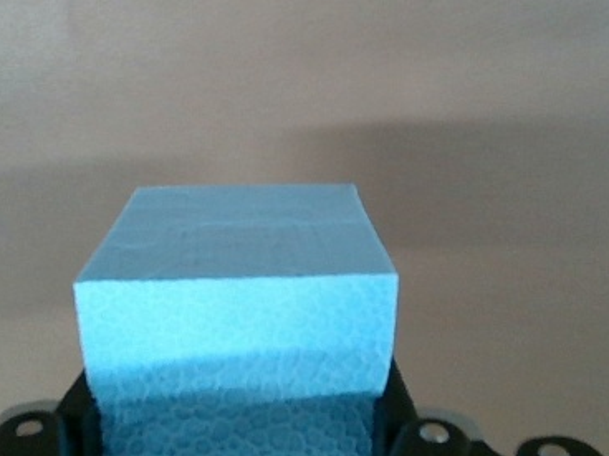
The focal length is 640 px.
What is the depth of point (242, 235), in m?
0.135
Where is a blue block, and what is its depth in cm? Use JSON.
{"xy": [235, 306], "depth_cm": 11.5}
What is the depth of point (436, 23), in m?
0.279
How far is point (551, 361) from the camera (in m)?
0.312
